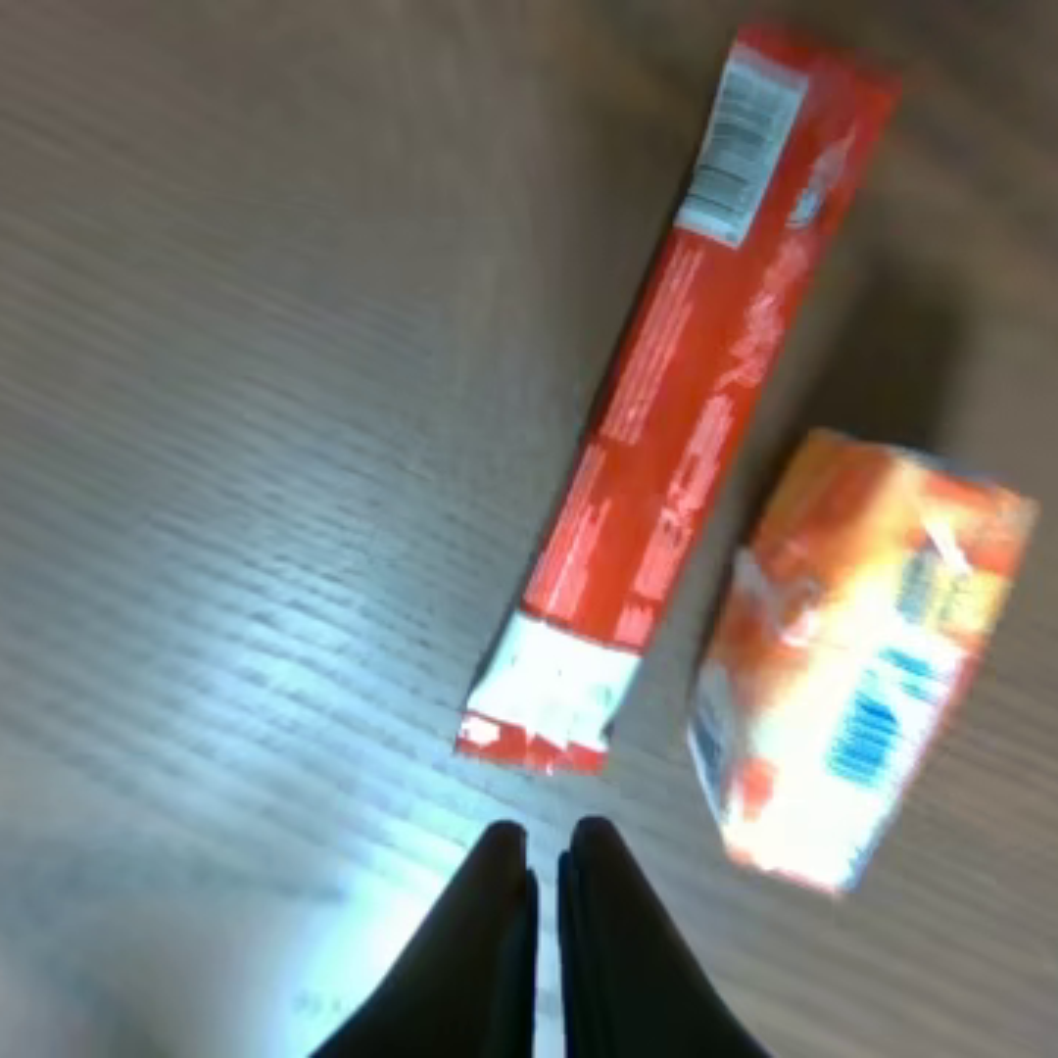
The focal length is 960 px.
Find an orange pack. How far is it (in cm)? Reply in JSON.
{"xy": [865, 662], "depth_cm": 15.6}
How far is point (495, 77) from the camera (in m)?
0.186
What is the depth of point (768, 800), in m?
0.162
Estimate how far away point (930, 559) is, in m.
0.152
